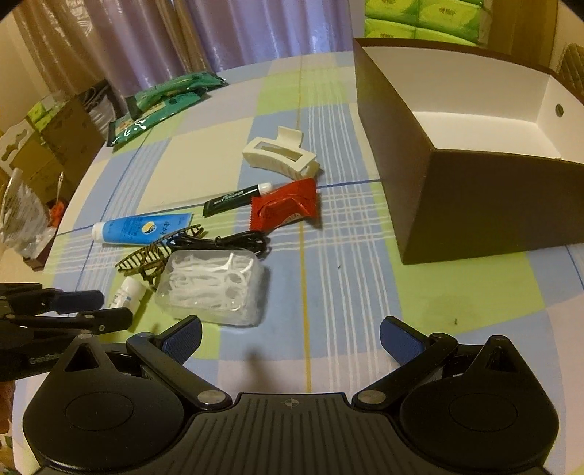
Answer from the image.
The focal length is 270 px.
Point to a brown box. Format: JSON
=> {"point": [484, 204]}
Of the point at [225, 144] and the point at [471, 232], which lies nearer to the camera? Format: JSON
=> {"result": "point at [471, 232]"}
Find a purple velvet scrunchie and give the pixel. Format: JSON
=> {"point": null}
